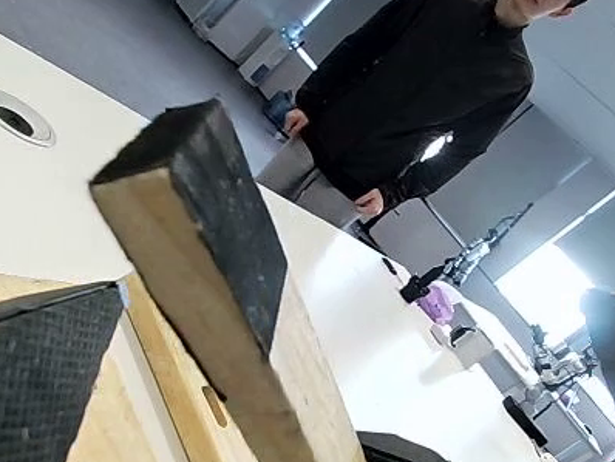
Of the crossbar at (231, 343) and point (417, 34), the one sitting further away is point (417, 34).
Of point (13, 232) and point (85, 155), the one sitting further away is point (85, 155).
Of point (113, 275) and point (10, 382), the one sitting further away is point (113, 275).
Of point (61, 402) and point (108, 130), the one sitting further away is point (108, 130).
From the crossbar at (231, 343) to point (13, 232) it is 29.7 cm.
